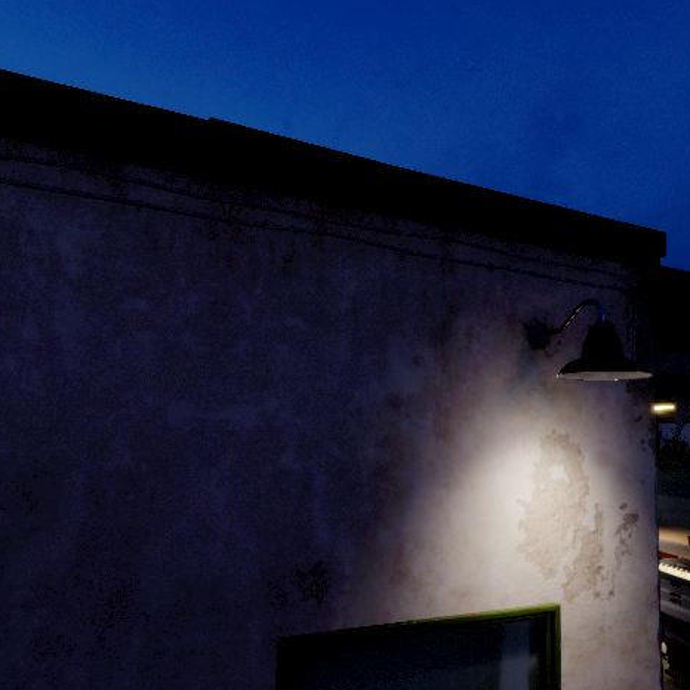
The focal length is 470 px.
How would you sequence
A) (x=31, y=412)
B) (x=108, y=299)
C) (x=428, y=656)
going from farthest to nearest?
(x=428, y=656) > (x=108, y=299) > (x=31, y=412)

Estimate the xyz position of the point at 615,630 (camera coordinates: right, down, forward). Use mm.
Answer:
(1758, 1854, 2895)

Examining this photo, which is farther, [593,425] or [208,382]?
[593,425]

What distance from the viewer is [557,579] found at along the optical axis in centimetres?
281

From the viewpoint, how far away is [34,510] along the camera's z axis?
2.03 meters

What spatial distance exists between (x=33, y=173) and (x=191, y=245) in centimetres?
71

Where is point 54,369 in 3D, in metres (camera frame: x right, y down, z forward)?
(-1.28, 0.11, 2.14)

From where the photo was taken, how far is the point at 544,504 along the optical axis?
285 centimetres

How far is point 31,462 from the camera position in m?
2.06

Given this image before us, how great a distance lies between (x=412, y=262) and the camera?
280 cm

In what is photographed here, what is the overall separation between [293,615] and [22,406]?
157cm

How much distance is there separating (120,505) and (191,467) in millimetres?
336

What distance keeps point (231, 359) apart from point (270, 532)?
0.88m

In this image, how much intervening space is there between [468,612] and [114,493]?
199cm

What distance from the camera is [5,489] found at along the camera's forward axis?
2013 mm

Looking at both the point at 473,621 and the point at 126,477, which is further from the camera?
the point at 473,621

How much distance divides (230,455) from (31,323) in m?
1.04

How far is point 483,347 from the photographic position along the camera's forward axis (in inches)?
113

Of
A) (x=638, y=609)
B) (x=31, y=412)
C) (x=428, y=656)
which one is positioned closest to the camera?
(x=31, y=412)

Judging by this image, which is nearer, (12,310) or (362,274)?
(12,310)

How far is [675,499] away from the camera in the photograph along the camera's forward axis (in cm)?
2348

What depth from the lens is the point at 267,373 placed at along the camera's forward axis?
95.7 inches

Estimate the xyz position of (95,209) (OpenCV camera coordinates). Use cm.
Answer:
(-115, -62, 229)
